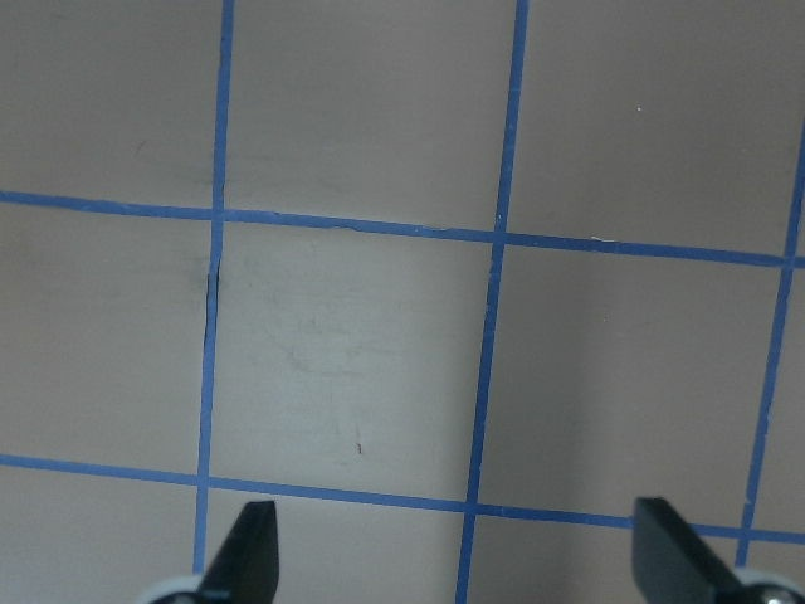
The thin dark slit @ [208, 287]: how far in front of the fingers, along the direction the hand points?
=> 35.1 centimetres
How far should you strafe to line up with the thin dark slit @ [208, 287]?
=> Left: 18.4 centimetres
